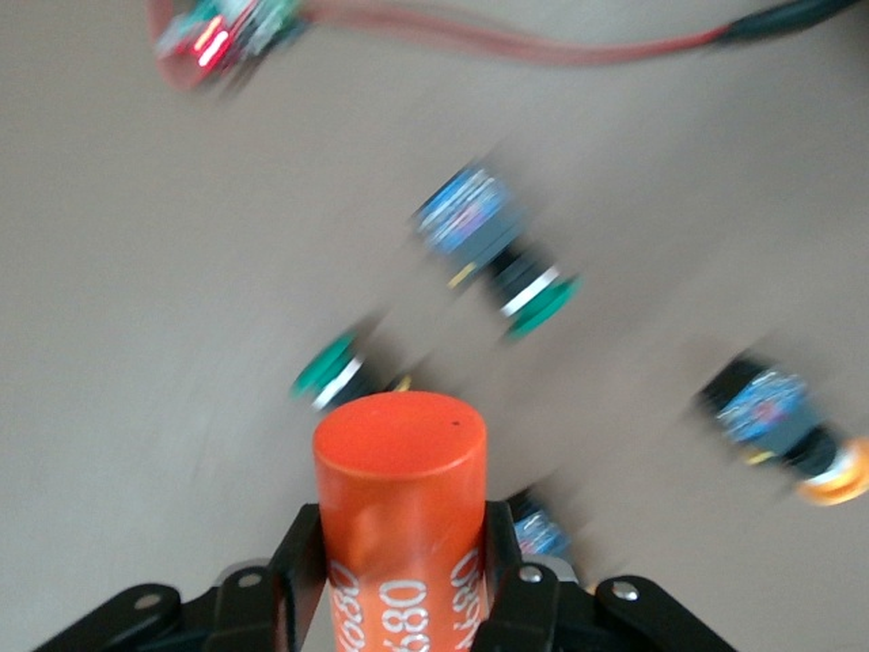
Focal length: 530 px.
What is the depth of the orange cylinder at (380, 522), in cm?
13.6
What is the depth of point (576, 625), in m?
0.105
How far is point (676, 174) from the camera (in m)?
0.253
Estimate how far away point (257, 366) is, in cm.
29.2
